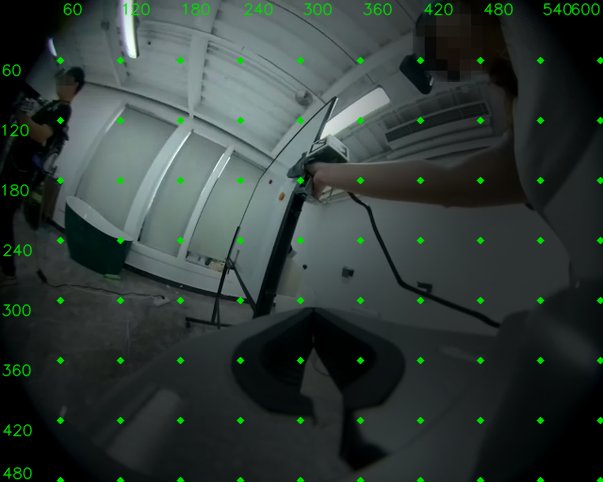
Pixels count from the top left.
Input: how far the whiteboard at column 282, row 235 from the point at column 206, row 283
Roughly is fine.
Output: Approx. 2.1 m
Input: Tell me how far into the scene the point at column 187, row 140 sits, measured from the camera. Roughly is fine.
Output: Approx. 1.6 m
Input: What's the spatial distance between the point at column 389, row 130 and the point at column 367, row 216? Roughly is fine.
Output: Approx. 1.2 m
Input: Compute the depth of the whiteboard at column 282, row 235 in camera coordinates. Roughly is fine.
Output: Approx. 0.3 m
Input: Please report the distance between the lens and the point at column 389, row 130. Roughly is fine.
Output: Approx. 1.2 m
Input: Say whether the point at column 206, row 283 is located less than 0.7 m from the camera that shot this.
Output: No
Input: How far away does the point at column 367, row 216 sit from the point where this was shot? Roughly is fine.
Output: Approx. 2.0 m
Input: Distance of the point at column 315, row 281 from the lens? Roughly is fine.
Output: Approx. 2.4 m
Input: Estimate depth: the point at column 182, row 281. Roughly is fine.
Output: Approx. 1.6 m
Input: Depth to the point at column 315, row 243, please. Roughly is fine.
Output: Approx. 2.8 m
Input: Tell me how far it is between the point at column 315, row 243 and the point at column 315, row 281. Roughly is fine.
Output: Approx. 0.8 m
